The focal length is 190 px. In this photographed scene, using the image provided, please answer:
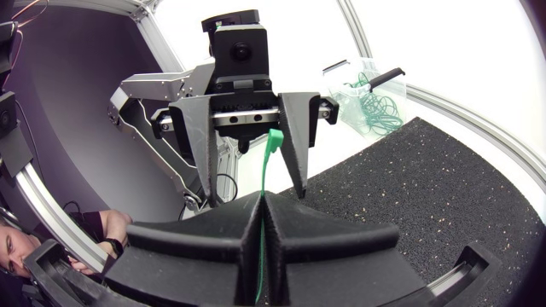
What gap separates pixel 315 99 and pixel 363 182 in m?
0.312

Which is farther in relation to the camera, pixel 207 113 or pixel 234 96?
pixel 234 96

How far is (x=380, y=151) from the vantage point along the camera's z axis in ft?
1.364

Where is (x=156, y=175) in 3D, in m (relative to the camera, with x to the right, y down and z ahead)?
(-1.013, 0.294, 1.597)

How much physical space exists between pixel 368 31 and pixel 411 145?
1.711 ft

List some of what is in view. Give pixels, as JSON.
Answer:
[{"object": "transparent bin", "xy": [367, 94]}]

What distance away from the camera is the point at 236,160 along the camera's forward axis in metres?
0.761

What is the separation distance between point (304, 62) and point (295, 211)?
75.7 centimetres

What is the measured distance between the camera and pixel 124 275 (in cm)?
2.5

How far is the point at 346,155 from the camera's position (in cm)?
48.9

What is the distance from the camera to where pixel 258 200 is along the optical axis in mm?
87

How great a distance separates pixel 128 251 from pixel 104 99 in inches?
74.64

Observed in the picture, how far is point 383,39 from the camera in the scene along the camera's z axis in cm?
55.4

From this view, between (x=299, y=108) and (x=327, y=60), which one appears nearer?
(x=299, y=108)

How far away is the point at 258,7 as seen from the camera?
610 millimetres

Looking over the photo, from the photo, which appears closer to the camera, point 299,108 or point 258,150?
point 299,108

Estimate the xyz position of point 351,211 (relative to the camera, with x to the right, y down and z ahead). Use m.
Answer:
(0.168, 0.132, 0.333)

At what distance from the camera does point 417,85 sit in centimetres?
49.7
